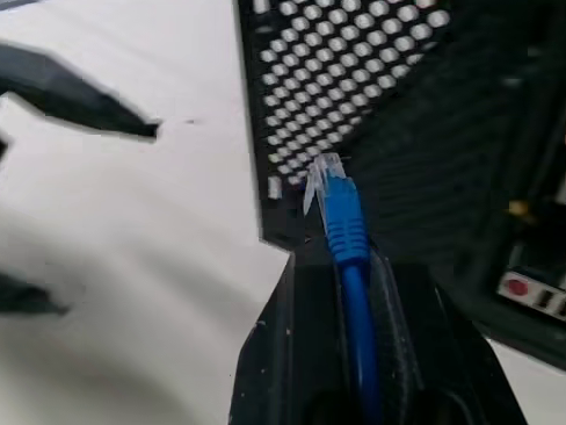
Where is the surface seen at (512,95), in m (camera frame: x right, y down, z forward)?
(0.078, -0.040, 0.153)

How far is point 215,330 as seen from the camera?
23.4cm

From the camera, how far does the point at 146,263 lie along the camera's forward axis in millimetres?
268

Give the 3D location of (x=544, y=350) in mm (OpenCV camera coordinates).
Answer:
(125, 66, 214)

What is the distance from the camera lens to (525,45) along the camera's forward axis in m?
0.141

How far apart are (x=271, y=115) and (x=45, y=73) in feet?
0.314

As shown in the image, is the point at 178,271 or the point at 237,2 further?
the point at 178,271

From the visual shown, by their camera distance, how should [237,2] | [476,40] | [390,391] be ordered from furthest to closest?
[237,2] > [476,40] > [390,391]

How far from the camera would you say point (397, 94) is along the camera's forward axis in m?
0.177

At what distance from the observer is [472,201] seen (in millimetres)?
190

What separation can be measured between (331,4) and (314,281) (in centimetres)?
12.9

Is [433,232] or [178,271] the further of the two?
[178,271]

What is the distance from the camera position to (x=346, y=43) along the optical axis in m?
0.175

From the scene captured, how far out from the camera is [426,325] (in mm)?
64

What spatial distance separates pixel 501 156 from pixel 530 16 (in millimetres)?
52

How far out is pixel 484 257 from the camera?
20.5cm

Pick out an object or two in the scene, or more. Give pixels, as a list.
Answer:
- blue ethernet cable (343, 221)

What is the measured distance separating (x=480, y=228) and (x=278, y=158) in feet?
0.334
